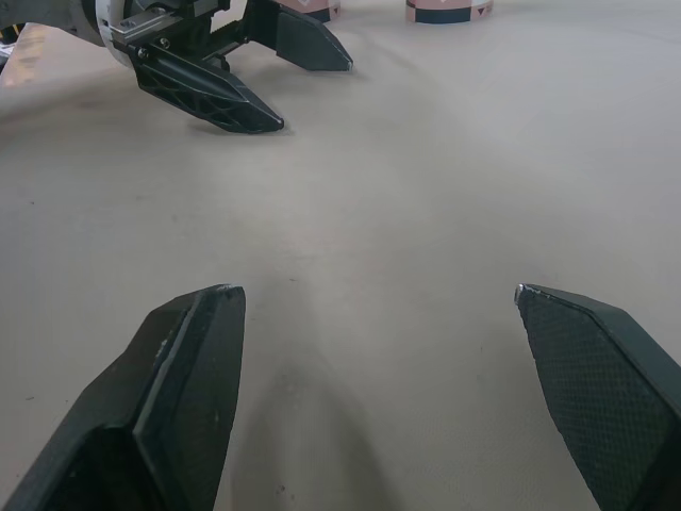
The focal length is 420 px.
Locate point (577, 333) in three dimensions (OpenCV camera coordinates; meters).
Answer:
(0.043, 0.014, 0.076)

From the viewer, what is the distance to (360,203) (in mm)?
154

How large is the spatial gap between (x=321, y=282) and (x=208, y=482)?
6.7 cm

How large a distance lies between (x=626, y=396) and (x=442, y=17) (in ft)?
1.012

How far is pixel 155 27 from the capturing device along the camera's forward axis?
193mm

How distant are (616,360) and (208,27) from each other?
24.1cm

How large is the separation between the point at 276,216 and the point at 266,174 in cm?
2.8

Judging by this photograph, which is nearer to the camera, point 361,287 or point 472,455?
point 472,455

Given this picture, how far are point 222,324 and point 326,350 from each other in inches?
1.41

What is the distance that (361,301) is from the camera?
12.1 centimetres

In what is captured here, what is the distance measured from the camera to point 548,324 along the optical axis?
0.284ft

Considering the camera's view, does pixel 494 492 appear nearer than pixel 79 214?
Yes

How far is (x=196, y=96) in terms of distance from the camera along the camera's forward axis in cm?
19.1

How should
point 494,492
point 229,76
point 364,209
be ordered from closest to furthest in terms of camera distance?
point 494,492, point 364,209, point 229,76

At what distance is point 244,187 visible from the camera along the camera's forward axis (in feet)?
0.547

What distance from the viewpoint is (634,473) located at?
0.062 metres

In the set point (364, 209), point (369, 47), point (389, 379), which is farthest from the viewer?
point (369, 47)

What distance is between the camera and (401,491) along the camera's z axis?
0.085 m

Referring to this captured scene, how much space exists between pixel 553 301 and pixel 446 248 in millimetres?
51

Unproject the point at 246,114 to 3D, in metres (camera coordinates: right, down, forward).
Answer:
(-0.045, -0.066, 0.192)

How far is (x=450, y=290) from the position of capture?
12.1 centimetres

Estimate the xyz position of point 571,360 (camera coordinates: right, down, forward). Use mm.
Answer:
(43, 19, 78)
